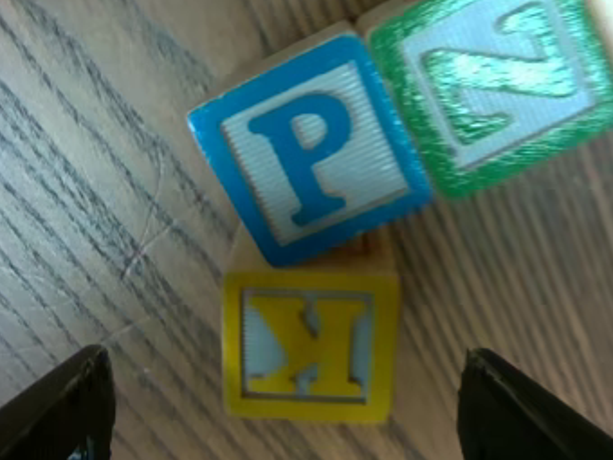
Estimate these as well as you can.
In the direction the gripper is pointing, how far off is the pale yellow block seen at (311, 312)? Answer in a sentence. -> The remaining forward travel before the fingers are even with the pale yellow block seen at (311, 312) is 0.8 centimetres.
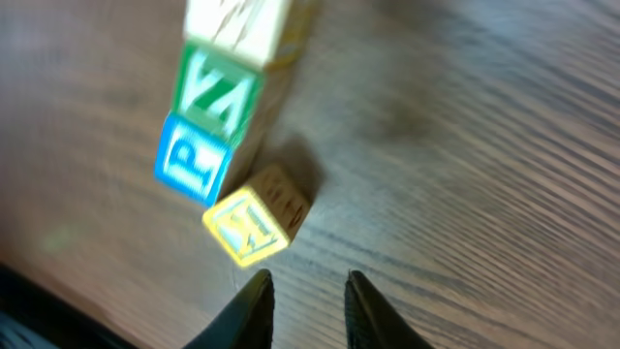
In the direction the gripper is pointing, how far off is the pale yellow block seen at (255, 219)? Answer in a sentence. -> The remaining forward travel before the fingers are even with the pale yellow block seen at (255, 219) is 3.4 centimetres.
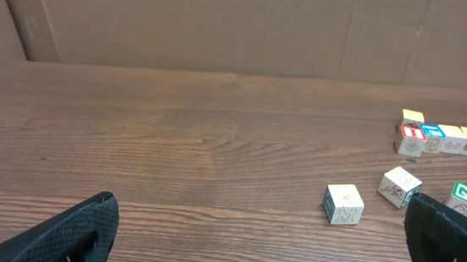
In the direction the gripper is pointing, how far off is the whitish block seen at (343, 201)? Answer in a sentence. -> The remaining forward travel before the fingers are even with the whitish block seen at (343, 201) is 13.7 centimetres.
